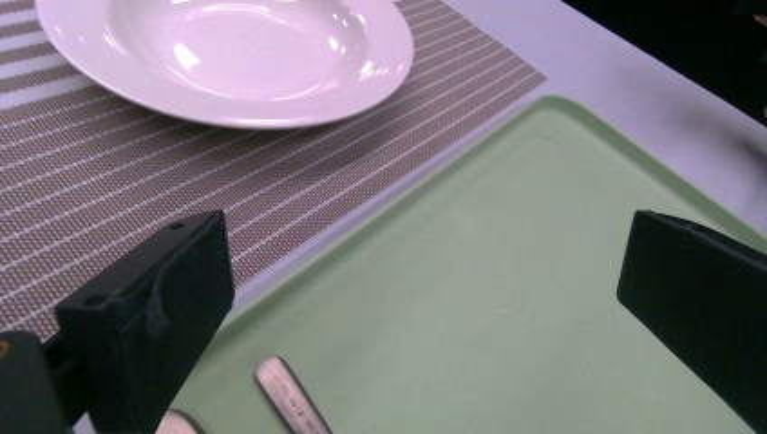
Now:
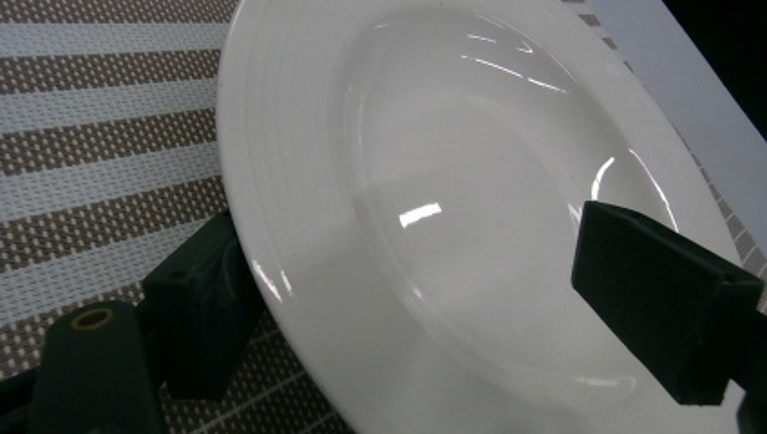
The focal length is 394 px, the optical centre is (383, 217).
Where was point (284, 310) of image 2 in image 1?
[71, 58]
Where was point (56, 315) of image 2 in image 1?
out of view
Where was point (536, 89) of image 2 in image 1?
out of view
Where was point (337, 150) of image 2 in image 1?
[113, 24]
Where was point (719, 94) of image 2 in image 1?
out of view
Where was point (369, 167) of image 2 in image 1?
[153, 42]
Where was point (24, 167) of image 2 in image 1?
out of view
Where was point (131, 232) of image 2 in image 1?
[26, 85]
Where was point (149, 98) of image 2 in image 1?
[26, 38]
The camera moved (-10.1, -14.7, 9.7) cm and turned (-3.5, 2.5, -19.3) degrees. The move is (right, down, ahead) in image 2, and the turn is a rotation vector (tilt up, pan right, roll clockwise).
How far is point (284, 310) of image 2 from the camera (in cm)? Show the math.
In image 1: (71, 58)
Lens distortion: small
With the camera's turn undone = (71, 58) rotated by (3.5, -2.5, 19.3) degrees = (111, -82)
Parallax in y = -82 − 310 = -392 px
Pixels from centre = -82 − 217 = -299 px
Depth = (focal length × move down − pixels from centre × move ahead) ÷ parallax = (394 × (-14.7) − (-299) × 9.7) ÷ (-392) = (-5791.8 − (-2900.3)) ÷ (-392) = -2891.5 ÷ (-392) = 7.4 cm
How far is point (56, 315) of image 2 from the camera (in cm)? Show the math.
In image 1: out of view, so can't triangulate
Estimated depth ≈ 8.4 cm
